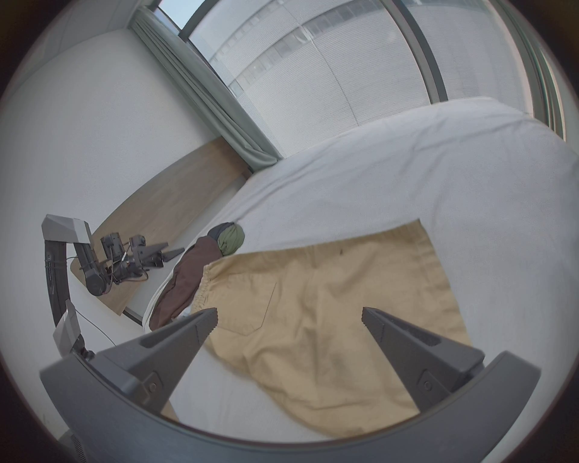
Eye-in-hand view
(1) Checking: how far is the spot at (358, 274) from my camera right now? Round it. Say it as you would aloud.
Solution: twenty-one centimetres
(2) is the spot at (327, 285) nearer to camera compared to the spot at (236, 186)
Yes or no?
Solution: yes
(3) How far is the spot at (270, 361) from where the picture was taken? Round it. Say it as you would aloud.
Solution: seventeen centimetres
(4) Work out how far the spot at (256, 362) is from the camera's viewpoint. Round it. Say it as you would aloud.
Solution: seventeen centimetres
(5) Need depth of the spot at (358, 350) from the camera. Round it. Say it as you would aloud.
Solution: fifteen centimetres
